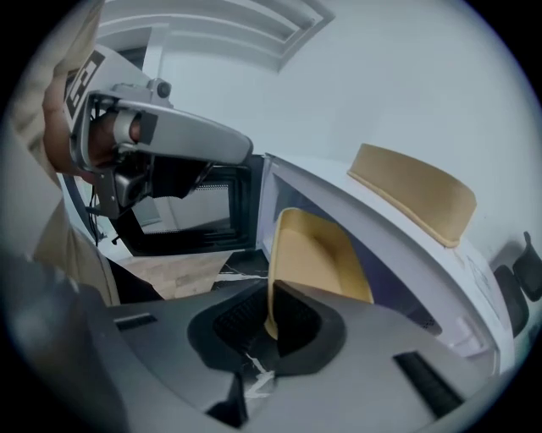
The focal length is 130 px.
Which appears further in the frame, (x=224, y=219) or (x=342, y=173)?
(x=224, y=219)

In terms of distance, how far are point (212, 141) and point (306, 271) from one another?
169 millimetres

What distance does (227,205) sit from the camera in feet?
0.841

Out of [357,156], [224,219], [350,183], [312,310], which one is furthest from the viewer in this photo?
[224,219]

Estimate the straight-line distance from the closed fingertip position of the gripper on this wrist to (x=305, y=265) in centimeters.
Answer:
7.6

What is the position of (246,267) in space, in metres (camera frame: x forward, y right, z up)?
(0.299, -0.063, -0.127)

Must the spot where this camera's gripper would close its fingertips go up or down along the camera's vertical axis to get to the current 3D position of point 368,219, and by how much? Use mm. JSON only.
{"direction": "up", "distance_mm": 51}

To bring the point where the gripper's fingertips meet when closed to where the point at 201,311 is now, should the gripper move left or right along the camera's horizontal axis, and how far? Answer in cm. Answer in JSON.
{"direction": "left", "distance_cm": 3.0}

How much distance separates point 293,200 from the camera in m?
0.297

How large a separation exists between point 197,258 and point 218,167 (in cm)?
24.2

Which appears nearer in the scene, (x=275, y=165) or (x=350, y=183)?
(x=350, y=183)

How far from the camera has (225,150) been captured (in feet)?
0.258

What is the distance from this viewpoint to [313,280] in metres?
0.151

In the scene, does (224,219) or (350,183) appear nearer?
(350,183)

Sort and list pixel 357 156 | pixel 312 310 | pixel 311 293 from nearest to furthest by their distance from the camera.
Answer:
pixel 312 310 → pixel 311 293 → pixel 357 156

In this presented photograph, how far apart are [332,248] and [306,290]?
123 mm

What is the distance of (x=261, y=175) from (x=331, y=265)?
0.620 ft

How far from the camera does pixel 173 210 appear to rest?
0.726 feet

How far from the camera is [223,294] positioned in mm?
76

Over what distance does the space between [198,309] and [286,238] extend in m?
0.143

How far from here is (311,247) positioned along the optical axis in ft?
0.611

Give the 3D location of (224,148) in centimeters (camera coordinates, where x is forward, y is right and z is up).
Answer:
(7.8, -3.1, 4.6)

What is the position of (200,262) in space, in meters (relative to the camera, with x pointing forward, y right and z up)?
(0.298, -0.186, -0.122)

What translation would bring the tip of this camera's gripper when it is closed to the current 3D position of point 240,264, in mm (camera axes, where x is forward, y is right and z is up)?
(199, -70, -68)

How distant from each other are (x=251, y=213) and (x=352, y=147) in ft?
2.096

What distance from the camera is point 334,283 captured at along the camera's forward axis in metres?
0.153

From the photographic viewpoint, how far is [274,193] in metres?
0.245
